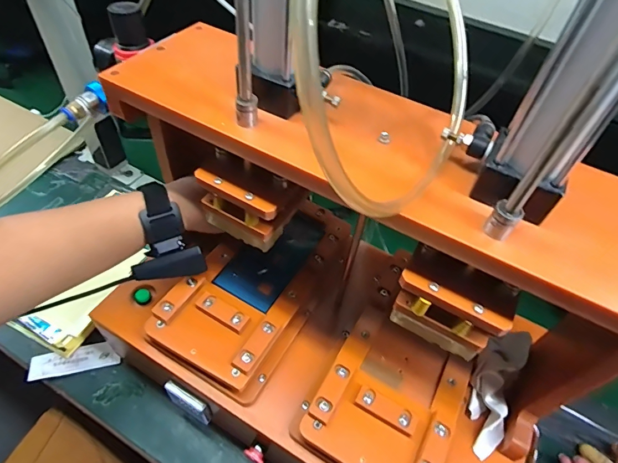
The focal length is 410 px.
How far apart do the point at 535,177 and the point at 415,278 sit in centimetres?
10.1

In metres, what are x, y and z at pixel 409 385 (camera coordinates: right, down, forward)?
(0.095, 0.147, 0.386)

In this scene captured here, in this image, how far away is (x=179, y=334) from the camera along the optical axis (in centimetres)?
39.8

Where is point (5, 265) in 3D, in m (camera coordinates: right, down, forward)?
(-0.247, 0.027, 0.330)

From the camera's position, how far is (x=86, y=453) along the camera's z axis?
586 millimetres

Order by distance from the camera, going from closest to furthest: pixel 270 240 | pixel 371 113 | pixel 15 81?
pixel 371 113 → pixel 270 240 → pixel 15 81

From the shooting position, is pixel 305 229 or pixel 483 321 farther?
pixel 305 229

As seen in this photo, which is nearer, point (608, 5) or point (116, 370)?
point (608, 5)

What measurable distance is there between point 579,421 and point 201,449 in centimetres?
47.6

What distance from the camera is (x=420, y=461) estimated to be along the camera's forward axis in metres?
0.335

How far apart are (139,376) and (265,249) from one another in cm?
30.1

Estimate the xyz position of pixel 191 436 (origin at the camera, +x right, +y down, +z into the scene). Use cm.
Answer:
(-13.9, 24.3, 48.1)

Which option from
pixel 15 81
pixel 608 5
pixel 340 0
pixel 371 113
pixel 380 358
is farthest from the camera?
pixel 340 0

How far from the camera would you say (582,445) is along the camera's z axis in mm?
502

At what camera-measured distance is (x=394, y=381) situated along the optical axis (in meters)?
0.388

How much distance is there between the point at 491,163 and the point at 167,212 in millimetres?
278

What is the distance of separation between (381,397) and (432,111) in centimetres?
25.0

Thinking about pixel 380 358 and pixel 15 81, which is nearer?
pixel 380 358

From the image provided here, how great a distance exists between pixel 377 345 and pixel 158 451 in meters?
0.285

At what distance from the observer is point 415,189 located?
0.246m

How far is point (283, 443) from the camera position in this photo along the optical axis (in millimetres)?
372

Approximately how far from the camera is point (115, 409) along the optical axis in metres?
0.496

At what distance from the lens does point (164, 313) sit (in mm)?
404
